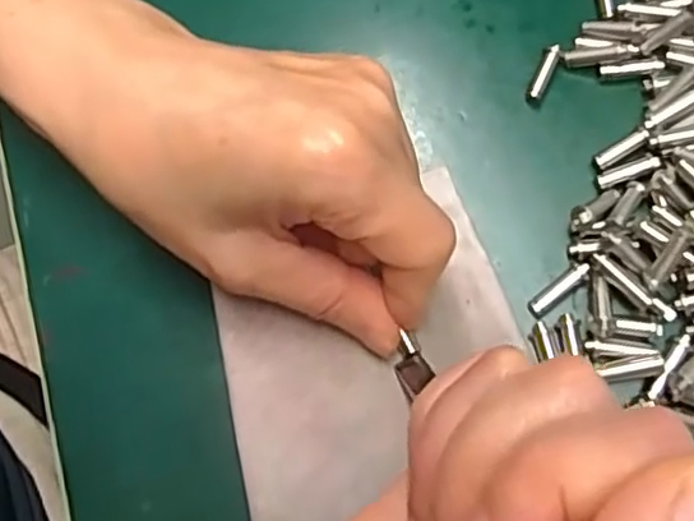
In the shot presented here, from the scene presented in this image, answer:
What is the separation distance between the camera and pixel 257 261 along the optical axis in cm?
20.0

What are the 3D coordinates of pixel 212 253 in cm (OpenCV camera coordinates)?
(-3.3, -0.3, 19.7)

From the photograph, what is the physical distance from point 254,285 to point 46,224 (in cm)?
8.2

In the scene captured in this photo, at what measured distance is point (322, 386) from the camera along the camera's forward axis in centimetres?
22.6

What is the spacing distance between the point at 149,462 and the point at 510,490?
0.438 ft

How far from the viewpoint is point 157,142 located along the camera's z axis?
0.184 metres

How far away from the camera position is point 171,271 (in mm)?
240

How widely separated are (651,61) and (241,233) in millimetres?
142

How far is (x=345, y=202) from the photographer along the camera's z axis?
174 mm

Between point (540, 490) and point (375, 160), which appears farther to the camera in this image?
point (375, 160)

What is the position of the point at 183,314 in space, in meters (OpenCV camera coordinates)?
(-0.048, 0.014, 0.238)

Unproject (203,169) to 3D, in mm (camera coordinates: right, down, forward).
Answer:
(-33, -23, 181)

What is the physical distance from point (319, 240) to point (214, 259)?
0.028 meters

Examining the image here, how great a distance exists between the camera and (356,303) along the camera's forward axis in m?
0.210

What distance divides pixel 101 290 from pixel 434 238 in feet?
0.368

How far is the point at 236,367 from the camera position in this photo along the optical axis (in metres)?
0.229

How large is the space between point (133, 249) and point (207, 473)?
0.069 metres

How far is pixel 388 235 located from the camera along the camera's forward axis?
0.181m

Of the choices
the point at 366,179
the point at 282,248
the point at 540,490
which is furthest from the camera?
the point at 282,248

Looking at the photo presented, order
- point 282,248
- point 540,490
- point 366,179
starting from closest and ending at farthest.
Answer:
point 540,490, point 366,179, point 282,248

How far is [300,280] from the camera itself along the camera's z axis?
0.205 m

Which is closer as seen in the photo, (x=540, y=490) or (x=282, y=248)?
(x=540, y=490)
